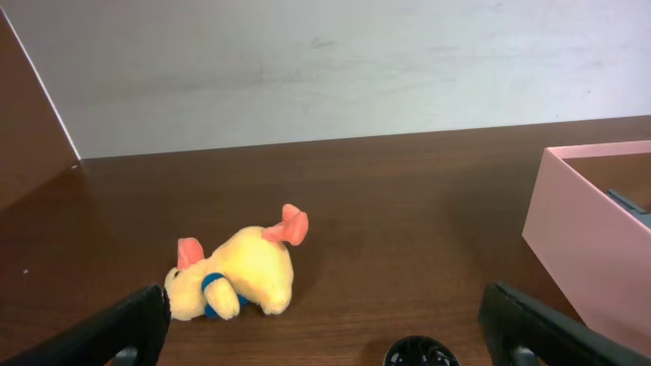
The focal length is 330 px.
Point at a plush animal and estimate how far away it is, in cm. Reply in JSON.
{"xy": [245, 275], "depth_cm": 28.7}
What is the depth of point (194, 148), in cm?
65.2
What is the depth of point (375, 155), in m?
0.552
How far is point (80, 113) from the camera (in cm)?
62.5
